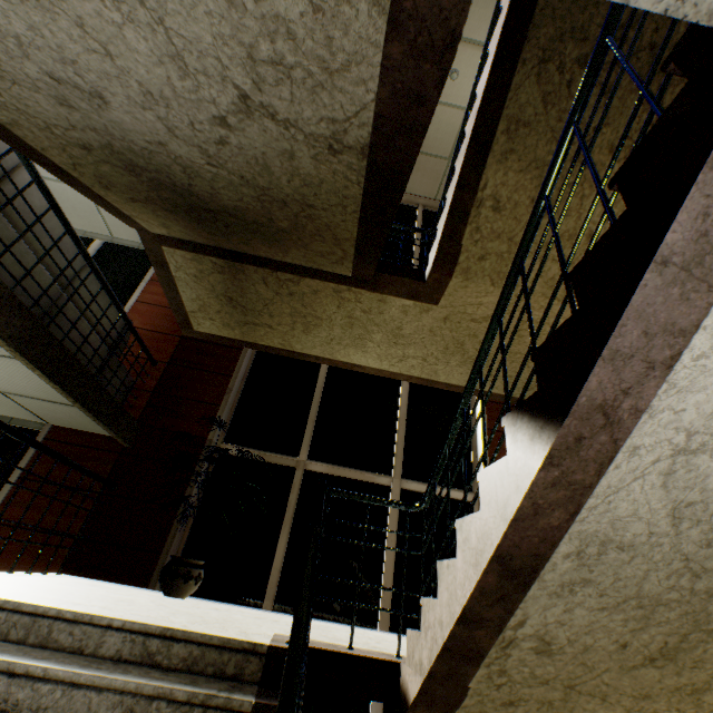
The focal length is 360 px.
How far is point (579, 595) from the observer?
1516mm

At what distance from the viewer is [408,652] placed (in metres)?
2.13

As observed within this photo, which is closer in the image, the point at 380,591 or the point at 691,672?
the point at 691,672

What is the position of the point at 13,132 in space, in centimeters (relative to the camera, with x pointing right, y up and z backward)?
(-216, 142, -225)

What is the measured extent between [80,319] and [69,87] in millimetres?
2649

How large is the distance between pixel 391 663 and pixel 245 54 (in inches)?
125

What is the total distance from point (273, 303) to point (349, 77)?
142 inches

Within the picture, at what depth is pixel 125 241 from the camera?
6.58m

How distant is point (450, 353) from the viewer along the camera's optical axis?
505 centimetres

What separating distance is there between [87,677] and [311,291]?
366cm

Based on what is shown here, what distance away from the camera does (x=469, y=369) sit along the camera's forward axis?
530cm

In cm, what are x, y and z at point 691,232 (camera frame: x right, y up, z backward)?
(86, 32, -92)

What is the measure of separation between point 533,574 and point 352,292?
3.39 meters

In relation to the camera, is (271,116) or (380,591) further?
(380,591)

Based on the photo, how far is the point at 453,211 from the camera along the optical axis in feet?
11.9

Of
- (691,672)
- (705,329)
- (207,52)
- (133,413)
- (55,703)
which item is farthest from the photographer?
(133,413)

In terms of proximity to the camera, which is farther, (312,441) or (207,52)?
(312,441)

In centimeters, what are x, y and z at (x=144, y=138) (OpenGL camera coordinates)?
(-119, 122, -200)

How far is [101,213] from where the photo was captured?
20.2ft

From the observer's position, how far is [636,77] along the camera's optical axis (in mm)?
1311

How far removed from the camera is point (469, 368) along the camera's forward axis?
5.28 metres

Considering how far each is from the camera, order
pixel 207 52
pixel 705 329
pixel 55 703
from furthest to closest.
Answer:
1. pixel 55 703
2. pixel 207 52
3. pixel 705 329

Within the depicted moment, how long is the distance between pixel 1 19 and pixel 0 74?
48 cm
